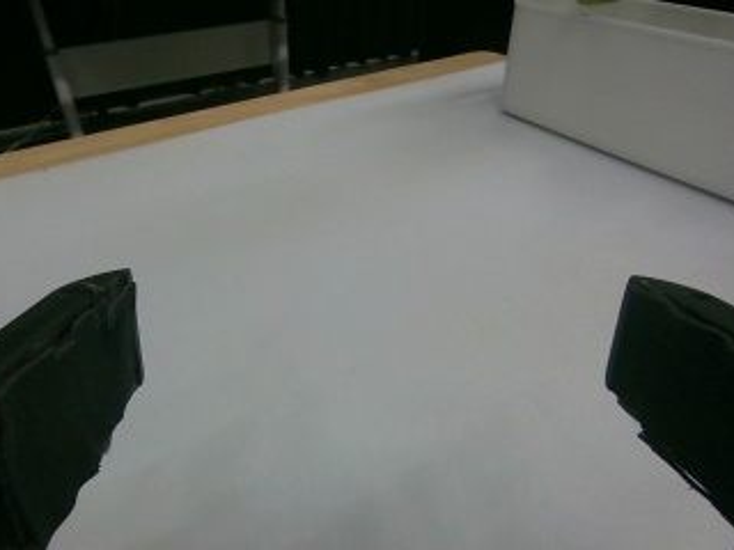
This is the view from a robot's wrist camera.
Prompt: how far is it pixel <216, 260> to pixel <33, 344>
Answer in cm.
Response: 22.3

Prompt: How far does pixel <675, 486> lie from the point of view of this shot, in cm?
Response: 19.2

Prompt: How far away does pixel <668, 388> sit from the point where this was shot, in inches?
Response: 3.2

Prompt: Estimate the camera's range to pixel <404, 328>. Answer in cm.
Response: 24.7

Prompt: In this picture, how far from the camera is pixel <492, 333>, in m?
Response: 0.249

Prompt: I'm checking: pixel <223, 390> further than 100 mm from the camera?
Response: Yes

